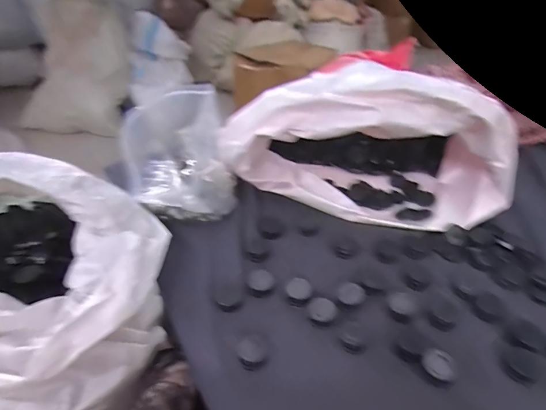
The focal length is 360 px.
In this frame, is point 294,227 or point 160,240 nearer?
point 160,240

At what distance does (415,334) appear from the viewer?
0.43 meters

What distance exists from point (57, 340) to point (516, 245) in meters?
0.62

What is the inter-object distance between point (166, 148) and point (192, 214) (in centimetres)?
19.7

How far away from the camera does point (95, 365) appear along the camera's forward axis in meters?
0.42

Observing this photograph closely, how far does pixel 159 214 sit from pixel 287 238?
21.3 centimetres

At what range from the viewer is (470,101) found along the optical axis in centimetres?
48.2

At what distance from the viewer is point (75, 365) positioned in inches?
16.40

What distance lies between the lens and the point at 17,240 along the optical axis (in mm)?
559

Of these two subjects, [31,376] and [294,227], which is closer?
[31,376]

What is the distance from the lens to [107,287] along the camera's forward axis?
0.41 metres

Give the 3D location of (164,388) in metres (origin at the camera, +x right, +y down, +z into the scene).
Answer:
(-0.129, 0.218, 0.424)

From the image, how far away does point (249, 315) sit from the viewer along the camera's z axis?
439 mm

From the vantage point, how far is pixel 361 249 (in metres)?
0.54

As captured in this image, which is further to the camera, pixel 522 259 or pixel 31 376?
pixel 522 259

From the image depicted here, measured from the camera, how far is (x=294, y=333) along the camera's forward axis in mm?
419

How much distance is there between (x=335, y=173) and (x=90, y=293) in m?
0.47

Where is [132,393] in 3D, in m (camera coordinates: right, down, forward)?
(-0.177, 0.237, 0.450)

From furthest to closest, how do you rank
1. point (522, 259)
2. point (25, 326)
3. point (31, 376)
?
1. point (522, 259)
2. point (25, 326)
3. point (31, 376)

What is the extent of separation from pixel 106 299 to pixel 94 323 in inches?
1.10

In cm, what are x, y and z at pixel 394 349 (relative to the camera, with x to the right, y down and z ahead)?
(14.0, 16.6, 41.0)

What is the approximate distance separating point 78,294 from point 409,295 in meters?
0.41

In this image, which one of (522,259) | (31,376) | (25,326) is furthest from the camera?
(522,259)
